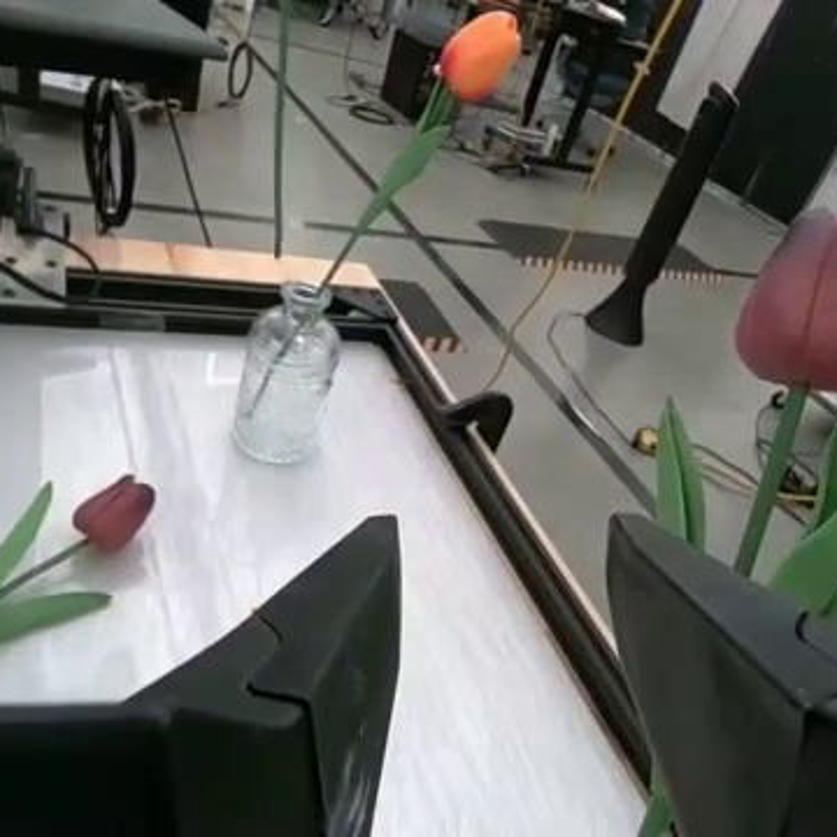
[request] Can you tell me how I should move the hand, sideways, vertically and forward or back, to get to the dark maroon tulip at (812, 322)?
(a) left: 8cm, then up: 2cm, then forward: 7cm (b) right: 8cm, then up: 2cm, then forward: 7cm
[reply] b
[request] How far in front of the tool tip does the green stem at (798, 394) sit along the tool axis, ignoring sideways offset?
(a) 8cm (b) 11cm
[reply] a
[request] What's the left-right separation from the fingertips to the green stem at (798, 394)?
(a) left: 8cm (b) right: 8cm
[reply] b
